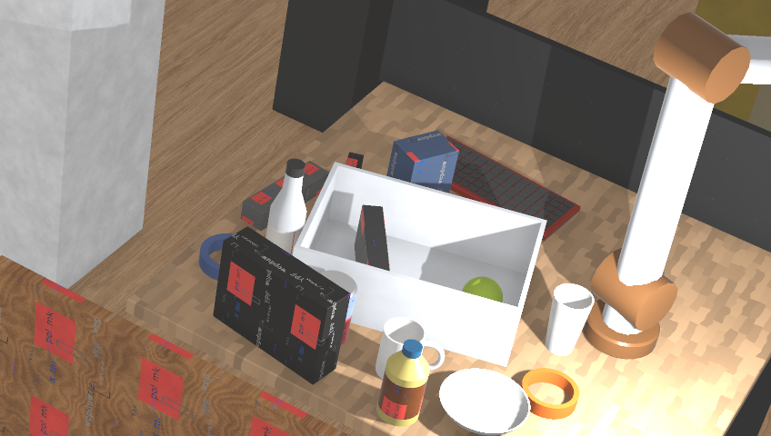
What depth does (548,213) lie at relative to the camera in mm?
3109

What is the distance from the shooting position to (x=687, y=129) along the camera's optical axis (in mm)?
2579

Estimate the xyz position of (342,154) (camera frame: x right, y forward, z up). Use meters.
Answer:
(-0.081, 3.179, 0.118)

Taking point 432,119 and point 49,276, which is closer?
point 432,119

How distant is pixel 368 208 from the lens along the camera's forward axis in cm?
290.3

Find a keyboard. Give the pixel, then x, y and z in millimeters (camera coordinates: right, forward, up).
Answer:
(507, 189), at (226, 3153, 53)

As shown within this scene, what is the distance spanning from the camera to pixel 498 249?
9.723 ft

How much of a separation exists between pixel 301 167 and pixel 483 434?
515 mm

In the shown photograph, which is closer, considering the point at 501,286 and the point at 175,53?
the point at 501,286

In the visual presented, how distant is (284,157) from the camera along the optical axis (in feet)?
14.81

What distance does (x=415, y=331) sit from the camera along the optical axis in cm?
271.0

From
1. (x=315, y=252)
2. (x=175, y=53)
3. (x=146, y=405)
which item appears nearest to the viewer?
(x=146, y=405)

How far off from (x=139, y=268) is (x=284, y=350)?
1.45m

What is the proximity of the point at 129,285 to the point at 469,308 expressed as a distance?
147.1 centimetres

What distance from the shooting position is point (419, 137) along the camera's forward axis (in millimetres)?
2973

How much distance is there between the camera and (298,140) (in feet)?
15.05

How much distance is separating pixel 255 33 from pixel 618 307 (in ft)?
7.91

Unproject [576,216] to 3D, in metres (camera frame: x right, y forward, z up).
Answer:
(0.354, 3.146, 0.003)
